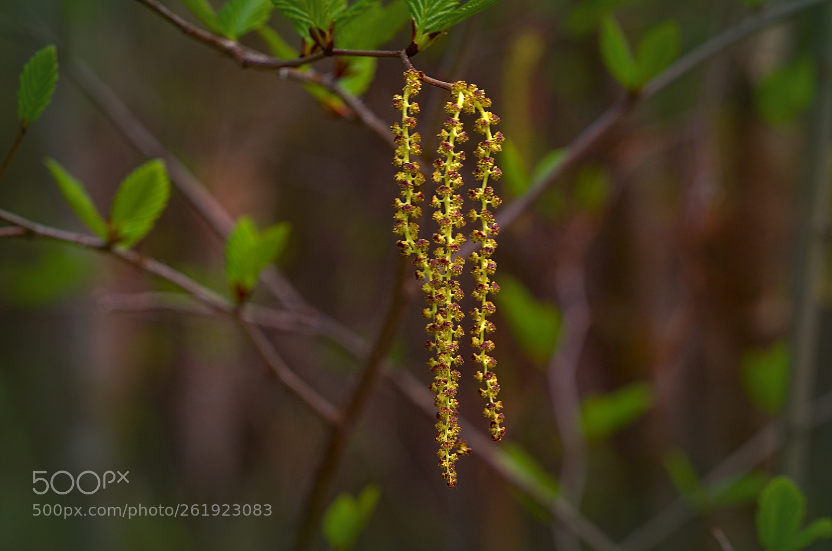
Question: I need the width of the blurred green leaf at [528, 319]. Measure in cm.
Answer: 1cm

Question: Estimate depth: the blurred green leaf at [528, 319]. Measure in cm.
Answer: 20cm

